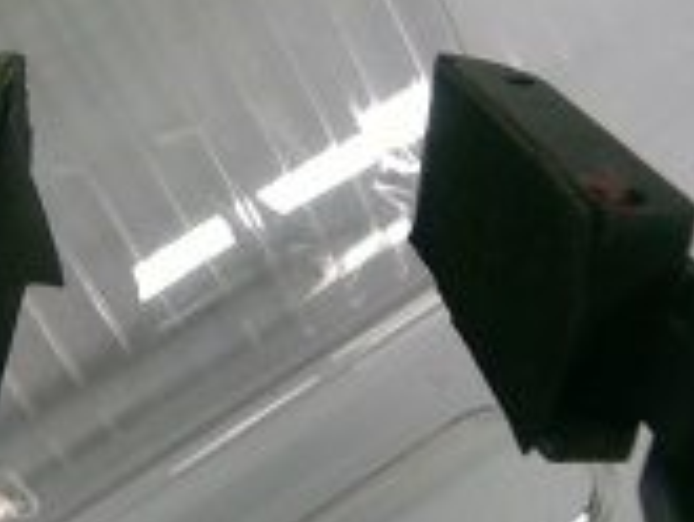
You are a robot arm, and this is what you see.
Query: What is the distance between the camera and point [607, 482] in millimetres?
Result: Point [607, 482] sits 212 millimeters from the camera.
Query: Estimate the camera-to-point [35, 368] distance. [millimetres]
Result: The distance from the camera to point [35, 368] is 147 millimeters.
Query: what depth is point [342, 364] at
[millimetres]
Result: The z-distance from the camera to point [342, 364] is 178 millimeters.
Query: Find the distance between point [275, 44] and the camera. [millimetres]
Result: The camera is separated from point [275, 44] by 169 millimeters.
